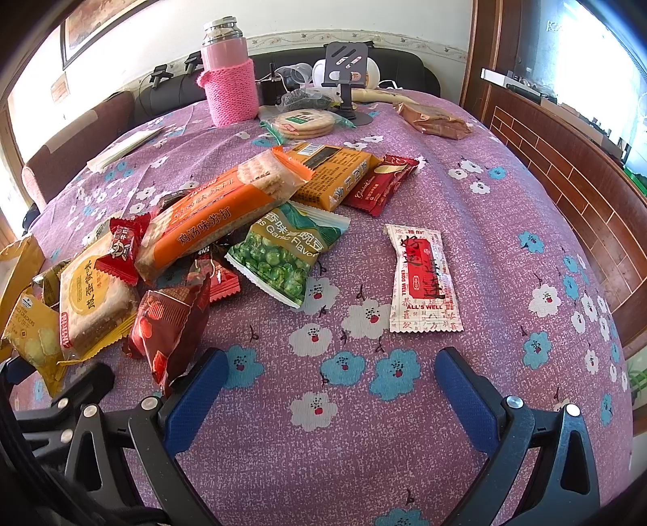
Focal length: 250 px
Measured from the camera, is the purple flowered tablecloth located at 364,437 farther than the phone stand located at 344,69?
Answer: No.
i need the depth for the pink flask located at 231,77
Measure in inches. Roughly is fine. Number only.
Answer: 9
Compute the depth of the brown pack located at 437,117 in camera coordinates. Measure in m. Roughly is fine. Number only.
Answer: 0.24
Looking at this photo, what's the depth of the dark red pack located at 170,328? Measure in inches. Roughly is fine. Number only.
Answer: 3
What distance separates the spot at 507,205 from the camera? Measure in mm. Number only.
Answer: 165
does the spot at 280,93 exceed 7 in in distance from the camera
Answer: Yes.
